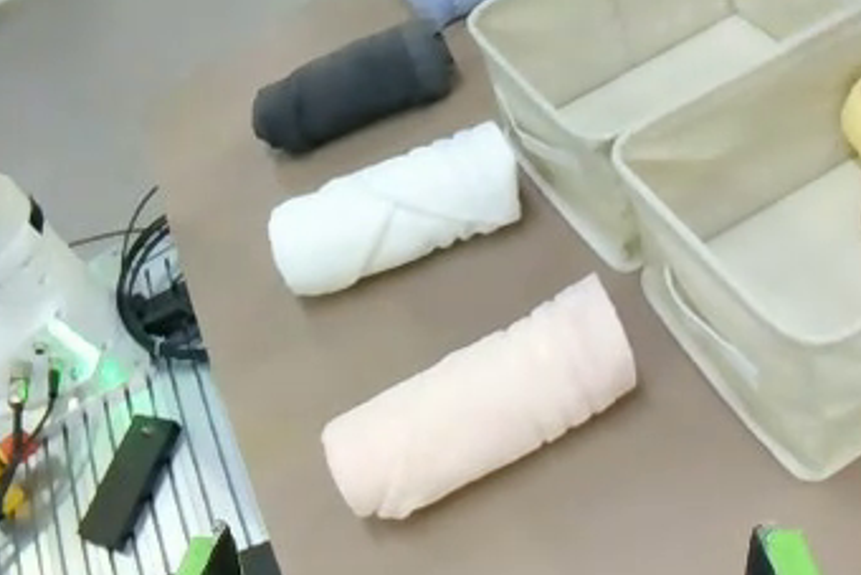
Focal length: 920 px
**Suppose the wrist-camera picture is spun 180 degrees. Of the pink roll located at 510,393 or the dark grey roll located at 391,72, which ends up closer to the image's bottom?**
the dark grey roll

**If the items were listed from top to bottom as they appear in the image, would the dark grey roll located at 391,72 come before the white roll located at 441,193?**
yes

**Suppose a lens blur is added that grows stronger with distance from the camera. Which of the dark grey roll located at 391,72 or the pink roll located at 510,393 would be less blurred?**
the pink roll

